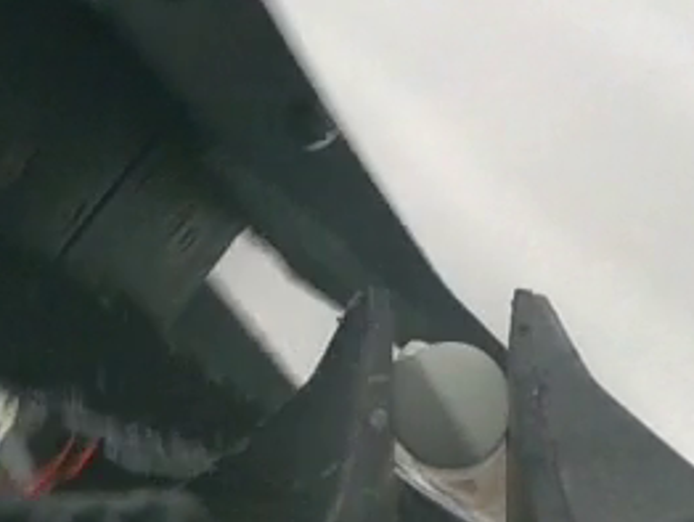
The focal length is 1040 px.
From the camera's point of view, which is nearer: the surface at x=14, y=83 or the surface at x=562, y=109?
the surface at x=14, y=83
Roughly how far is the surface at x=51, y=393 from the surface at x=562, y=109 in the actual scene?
around 34.7cm
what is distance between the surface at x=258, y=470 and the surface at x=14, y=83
around 6.9cm
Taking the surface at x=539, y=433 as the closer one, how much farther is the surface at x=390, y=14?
around 40.8cm
